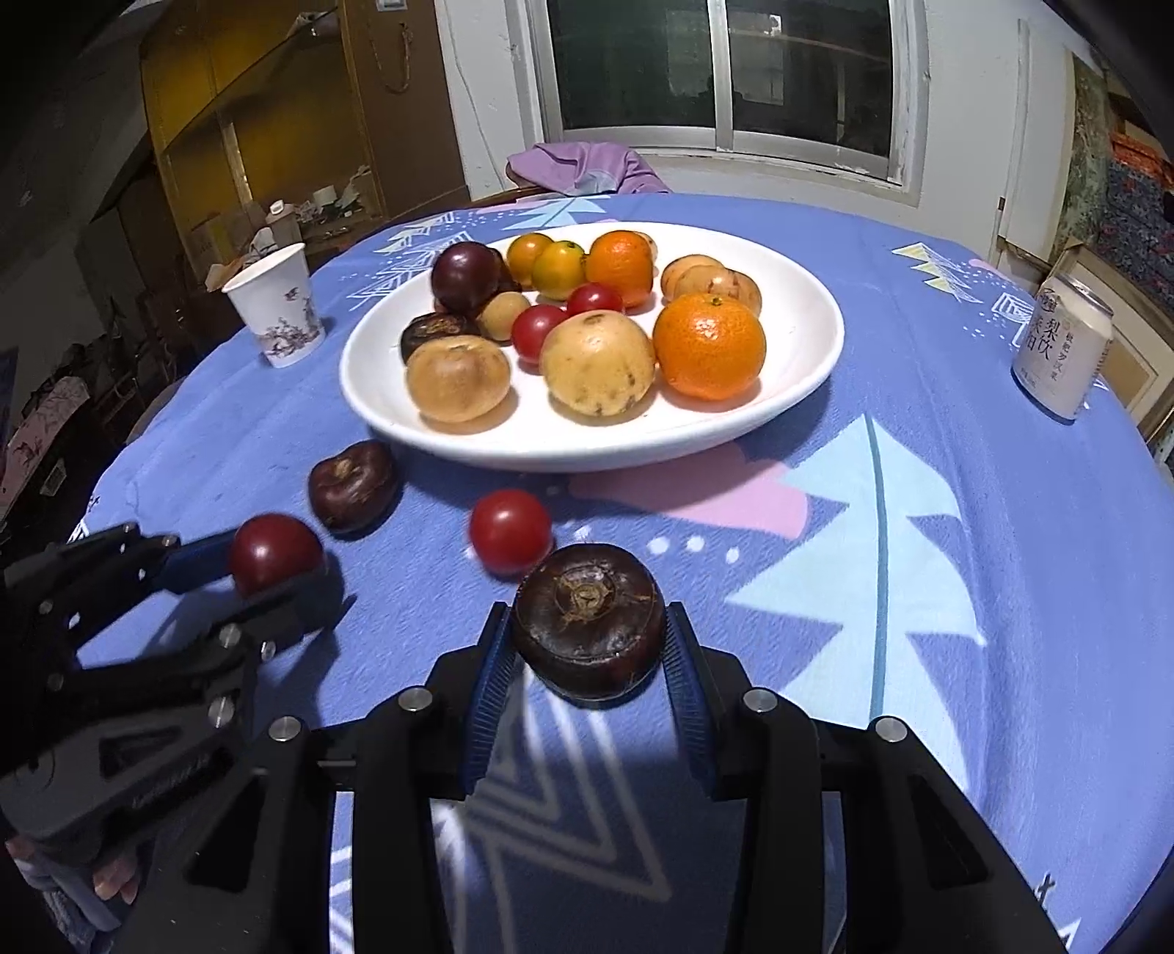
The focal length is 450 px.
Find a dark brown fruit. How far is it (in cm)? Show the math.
Location: (588, 610)
Opposite edges: (538, 675), (645, 568)
Size in pixels = √((645 − 538)² + (675 − 568)²) = 151 px
True size ≈ 3.9 cm
Depth = focal length × true size ÷ size in pixels = 450 × 3.9 ÷ 151 = 11.6 cm
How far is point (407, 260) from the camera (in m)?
0.408
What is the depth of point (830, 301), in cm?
18.7
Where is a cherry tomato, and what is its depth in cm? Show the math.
Location: (511, 521)
Opposite edges: (476, 550), (546, 510)
Size in pixels = √((546 − 476)² + (550 − 510)²) = 81 px
True size ≈ 2.5 cm
Depth = focal length × true size ÷ size in pixels = 450 × 2.5 ÷ 81 = 13.9 cm
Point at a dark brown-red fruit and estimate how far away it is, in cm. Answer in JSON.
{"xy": [356, 485], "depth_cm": 15.8}
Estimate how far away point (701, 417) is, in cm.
17.6
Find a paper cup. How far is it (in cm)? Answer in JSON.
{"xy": [271, 293], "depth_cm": 23.9}
